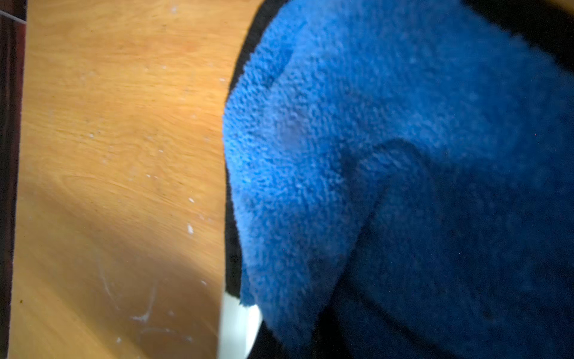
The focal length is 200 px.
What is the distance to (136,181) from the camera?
7.00 inches

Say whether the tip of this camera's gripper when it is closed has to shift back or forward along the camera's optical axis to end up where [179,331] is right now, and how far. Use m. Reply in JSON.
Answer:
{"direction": "forward", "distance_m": 0.062}

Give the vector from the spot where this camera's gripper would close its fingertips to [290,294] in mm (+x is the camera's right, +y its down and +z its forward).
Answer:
(1, -13, -26)

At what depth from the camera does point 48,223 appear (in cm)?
24.8

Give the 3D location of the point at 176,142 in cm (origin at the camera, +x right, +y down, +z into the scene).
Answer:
(-8.6, -2.6, 15.7)

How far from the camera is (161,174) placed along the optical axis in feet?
0.537

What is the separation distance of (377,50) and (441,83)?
0.97 inches

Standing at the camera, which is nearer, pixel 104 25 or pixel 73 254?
pixel 104 25

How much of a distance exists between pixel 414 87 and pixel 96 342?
0.332 metres

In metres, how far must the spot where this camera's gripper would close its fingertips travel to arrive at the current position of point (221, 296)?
0.069

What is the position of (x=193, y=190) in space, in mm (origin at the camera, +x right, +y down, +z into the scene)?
(-69, 8, 149)

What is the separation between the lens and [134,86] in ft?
0.588

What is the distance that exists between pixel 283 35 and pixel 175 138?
0.380 feet

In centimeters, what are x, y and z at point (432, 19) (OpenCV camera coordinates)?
(4.9, -5.0, 6.8)

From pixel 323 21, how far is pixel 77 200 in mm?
293

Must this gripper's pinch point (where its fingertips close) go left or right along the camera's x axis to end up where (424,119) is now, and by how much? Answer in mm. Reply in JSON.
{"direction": "right", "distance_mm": 49}

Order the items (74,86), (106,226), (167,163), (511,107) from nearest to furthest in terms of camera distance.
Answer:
(511,107), (167,163), (106,226), (74,86)

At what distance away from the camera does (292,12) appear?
0.083 meters

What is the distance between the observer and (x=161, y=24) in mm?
164

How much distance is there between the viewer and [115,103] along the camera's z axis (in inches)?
7.53

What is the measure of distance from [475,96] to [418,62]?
22mm

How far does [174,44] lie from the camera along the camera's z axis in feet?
0.515

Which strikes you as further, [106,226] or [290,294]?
[106,226]

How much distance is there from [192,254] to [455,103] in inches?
6.73

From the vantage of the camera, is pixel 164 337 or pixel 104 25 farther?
pixel 104 25

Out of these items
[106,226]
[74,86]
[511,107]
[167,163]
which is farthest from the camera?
[74,86]

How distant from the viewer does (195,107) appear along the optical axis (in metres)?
0.149
